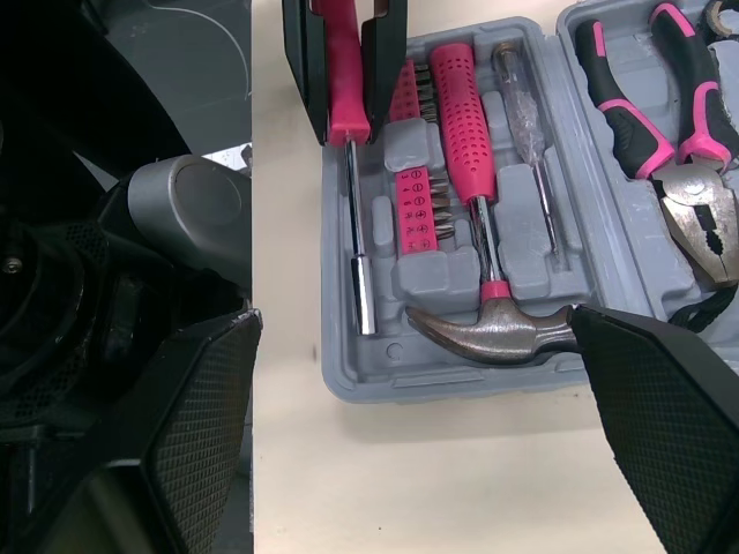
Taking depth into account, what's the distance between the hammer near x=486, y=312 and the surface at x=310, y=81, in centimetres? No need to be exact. about 12 centimetres
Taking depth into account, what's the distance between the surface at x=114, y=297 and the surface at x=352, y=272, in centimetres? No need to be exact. about 16 centimetres
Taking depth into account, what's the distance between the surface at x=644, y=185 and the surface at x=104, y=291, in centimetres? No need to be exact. about 29 centimetres
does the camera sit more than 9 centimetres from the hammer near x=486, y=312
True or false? true
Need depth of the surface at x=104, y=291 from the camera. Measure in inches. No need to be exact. about 11 inches
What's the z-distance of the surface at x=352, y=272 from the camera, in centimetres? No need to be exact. about 21 centimetres
